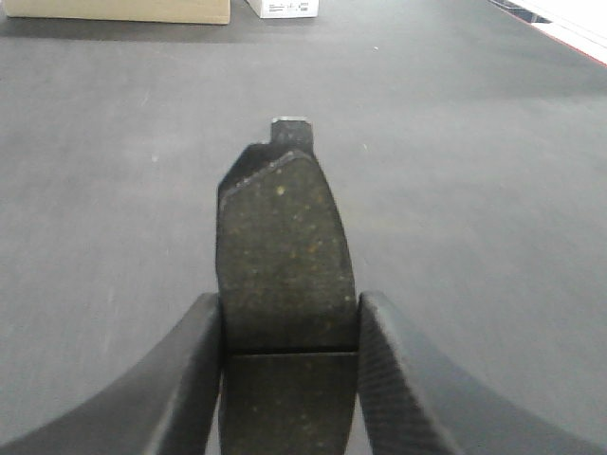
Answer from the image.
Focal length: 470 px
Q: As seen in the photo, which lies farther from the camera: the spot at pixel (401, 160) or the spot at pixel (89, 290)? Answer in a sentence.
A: Seen from the camera, of the spot at pixel (401, 160) and the spot at pixel (89, 290) the further one is the spot at pixel (401, 160).
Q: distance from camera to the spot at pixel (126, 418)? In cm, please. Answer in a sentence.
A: The spot at pixel (126, 418) has a depth from the camera of 7.1 cm.
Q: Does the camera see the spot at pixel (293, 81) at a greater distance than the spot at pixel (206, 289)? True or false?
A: True.
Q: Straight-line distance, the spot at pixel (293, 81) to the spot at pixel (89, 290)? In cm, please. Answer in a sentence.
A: The spot at pixel (89, 290) lies at a distance from the spot at pixel (293, 81) of about 51.7 cm.
